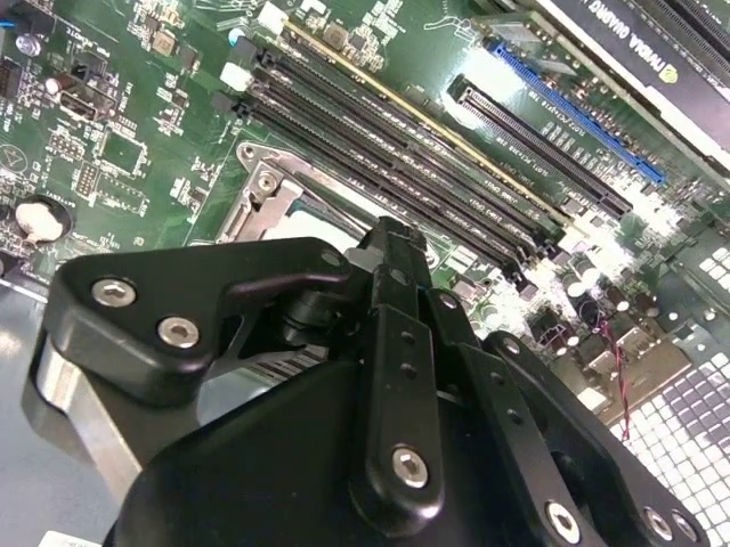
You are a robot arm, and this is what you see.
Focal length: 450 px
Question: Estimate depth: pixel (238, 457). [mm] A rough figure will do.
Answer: I'd say 60 millimetres.

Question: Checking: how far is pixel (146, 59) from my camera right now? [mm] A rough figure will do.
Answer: I'd estimate 170 millimetres.

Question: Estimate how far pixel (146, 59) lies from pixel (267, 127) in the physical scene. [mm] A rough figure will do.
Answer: Somewhere around 51 millimetres.

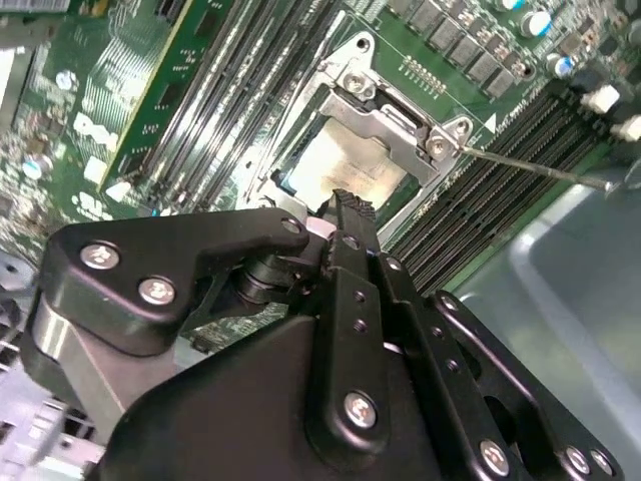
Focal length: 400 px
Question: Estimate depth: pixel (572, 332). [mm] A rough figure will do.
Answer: I'd say 154 millimetres.

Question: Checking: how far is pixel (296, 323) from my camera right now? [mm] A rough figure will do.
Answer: I'd estimate 84 millimetres.

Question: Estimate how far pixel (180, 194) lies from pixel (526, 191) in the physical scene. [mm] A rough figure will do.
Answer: Somewhere around 164 millimetres.

